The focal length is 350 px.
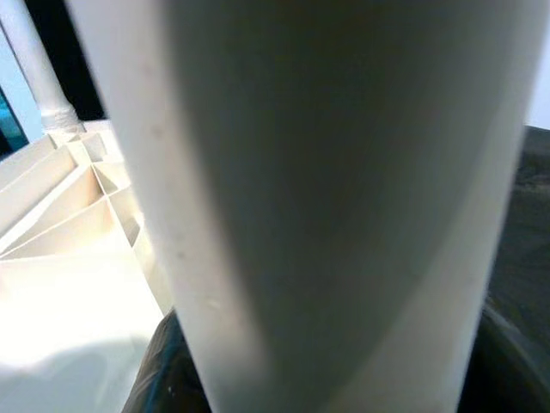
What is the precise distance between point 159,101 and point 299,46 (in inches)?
0.79

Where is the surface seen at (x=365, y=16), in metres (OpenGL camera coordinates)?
(0.011, 0.022, -0.041)

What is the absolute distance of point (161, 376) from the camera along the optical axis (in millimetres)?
61

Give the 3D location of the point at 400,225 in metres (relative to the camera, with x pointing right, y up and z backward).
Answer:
(0.018, -0.003, -0.049)

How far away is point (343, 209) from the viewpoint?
47mm

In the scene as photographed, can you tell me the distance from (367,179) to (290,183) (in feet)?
0.03

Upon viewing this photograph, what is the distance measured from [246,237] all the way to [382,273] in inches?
0.82

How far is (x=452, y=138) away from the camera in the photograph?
0.05 metres

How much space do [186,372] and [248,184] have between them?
3.9cm

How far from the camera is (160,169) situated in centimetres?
5.2

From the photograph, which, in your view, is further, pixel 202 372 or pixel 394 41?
pixel 202 372

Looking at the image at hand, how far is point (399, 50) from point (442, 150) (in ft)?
0.05

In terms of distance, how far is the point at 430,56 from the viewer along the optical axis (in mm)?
43

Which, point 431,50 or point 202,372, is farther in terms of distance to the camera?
point 202,372

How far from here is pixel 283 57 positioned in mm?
42

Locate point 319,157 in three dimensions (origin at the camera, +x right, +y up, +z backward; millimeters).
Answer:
(6, 6, -45)

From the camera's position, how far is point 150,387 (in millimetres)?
59

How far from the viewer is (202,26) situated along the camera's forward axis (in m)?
0.04

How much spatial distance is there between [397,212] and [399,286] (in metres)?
0.01

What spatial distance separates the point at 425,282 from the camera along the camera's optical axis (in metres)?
0.05
